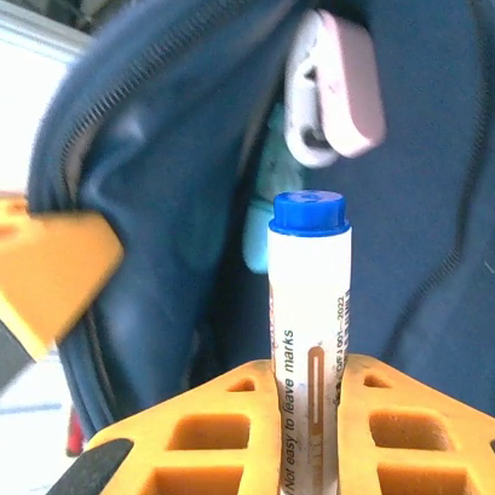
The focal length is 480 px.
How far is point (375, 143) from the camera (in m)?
0.200
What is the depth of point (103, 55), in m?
0.128
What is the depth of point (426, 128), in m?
0.186
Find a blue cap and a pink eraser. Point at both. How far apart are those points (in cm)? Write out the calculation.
Blue cap: at (310, 213), depth ≈ 7.5 cm
Pink eraser: at (337, 95), depth ≈ 20.1 cm
Difference in the image plane ≈ 5.1 cm
Depth difference = 20.1 − 7.5 = 12.6 cm
Distance = √(difference in the image plane² + depth difference²) = √(5.1² + 12.6²) = 13.6 cm
